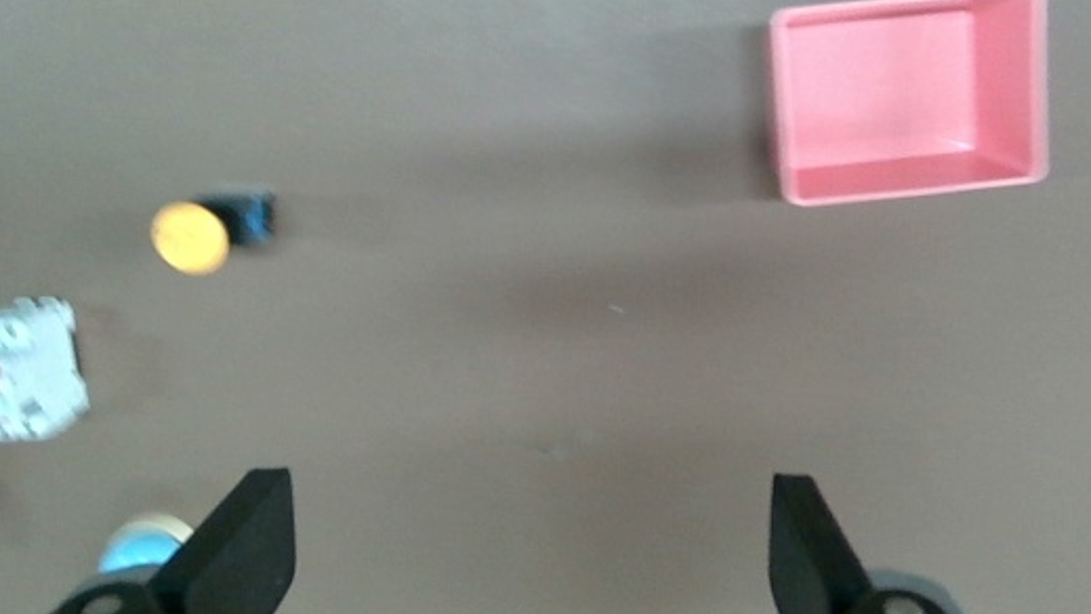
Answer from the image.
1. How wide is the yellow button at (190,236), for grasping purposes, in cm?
4.4
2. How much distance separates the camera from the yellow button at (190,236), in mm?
452
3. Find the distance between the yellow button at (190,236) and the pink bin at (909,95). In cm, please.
43.7
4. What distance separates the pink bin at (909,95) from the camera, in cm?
51.2
